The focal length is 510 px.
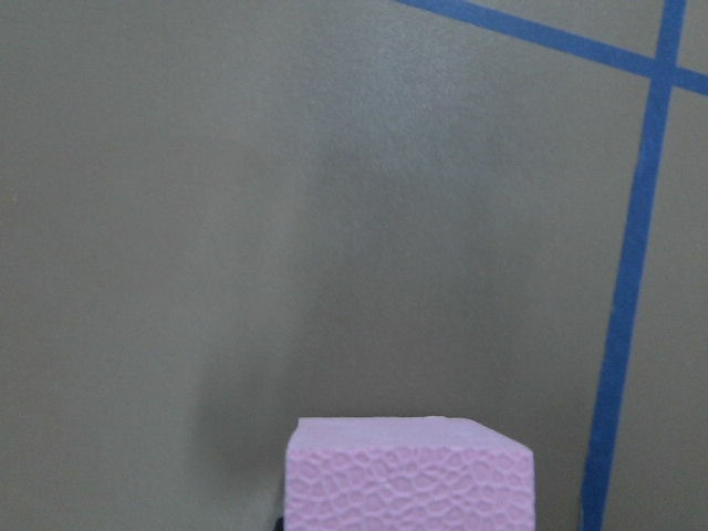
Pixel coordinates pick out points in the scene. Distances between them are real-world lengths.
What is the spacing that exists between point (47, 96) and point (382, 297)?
6.12 inches

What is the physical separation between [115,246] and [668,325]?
8.63 inches

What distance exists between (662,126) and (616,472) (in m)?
0.144

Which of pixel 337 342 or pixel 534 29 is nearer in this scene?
pixel 337 342

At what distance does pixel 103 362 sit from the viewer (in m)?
0.187

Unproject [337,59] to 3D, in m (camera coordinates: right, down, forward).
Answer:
(-0.007, -0.086, 0.215)

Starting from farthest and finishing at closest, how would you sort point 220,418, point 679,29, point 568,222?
point 679,29
point 568,222
point 220,418

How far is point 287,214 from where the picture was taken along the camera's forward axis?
201 mm

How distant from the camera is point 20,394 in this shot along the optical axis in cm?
18.3

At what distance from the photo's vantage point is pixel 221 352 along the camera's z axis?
0.624ft

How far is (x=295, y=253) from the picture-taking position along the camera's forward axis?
7.83 inches

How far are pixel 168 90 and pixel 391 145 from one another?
9.3 centimetres

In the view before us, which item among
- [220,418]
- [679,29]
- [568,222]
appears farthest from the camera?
[679,29]

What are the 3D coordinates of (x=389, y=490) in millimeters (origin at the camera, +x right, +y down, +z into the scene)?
(8, 53, 119)

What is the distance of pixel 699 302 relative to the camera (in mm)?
206

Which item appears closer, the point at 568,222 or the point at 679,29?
the point at 568,222

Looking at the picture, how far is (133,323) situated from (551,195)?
172mm

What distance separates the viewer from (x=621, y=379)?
0.649 ft

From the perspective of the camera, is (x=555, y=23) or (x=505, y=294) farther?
(x=555, y=23)

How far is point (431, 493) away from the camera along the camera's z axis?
119mm

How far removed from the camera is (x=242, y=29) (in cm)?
21.5

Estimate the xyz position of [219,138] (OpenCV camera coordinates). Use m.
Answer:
(-0.054, -0.050, 0.205)

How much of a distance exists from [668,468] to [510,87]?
0.164 metres
